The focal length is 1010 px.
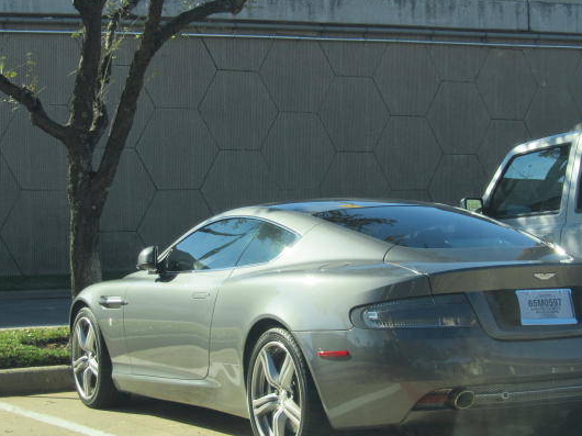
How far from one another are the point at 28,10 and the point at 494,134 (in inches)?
367

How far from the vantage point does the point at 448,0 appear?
64.2 feet

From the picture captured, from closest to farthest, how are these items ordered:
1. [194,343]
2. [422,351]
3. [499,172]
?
[422,351] < [194,343] < [499,172]

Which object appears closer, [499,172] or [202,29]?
[499,172]

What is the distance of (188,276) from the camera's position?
6292 mm

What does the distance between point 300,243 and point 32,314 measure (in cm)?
868

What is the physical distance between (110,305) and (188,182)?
1172 centimetres

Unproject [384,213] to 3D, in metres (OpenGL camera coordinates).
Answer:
(0.54, 0.03, -5.77)

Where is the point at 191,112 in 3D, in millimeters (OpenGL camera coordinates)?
(-1835, 1947, -18675)

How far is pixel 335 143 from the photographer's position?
19.4m

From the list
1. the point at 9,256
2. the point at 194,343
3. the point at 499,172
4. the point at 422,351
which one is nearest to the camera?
the point at 422,351

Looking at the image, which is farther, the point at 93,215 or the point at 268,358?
the point at 93,215

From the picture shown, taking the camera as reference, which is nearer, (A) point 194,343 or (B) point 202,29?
(A) point 194,343

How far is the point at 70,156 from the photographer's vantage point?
9.31m

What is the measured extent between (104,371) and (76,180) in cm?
280

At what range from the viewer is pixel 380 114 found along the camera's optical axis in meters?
19.7

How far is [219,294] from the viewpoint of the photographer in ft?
19.0

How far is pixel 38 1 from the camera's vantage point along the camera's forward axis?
17.6 m

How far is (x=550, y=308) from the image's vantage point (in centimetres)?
486

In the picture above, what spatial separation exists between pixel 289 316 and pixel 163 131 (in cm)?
1378

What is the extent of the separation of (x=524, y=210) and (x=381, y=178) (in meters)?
11.4

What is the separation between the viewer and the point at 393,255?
5.12m

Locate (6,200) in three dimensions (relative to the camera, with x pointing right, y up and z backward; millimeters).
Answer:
(-4980, 307, -17688)
